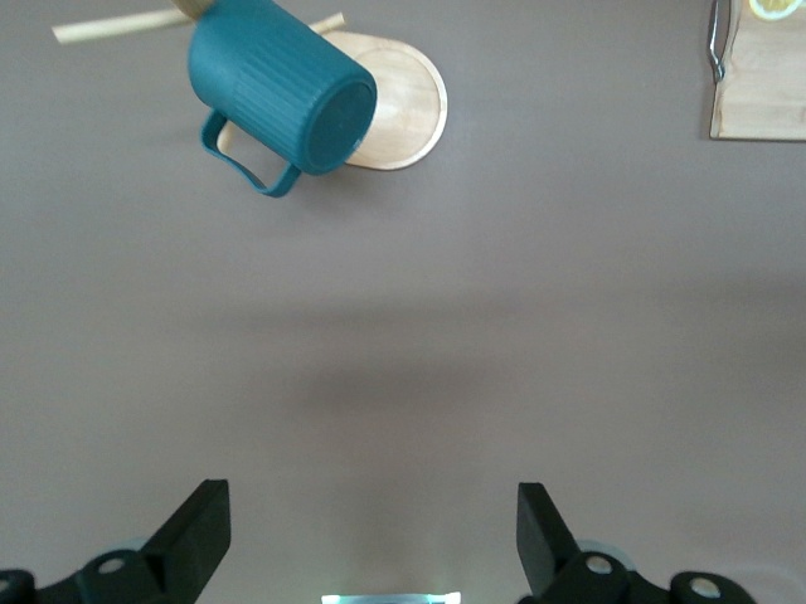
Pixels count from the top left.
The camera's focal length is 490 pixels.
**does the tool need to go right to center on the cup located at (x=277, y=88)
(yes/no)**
no

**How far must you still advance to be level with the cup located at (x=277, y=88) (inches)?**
5.3 inches

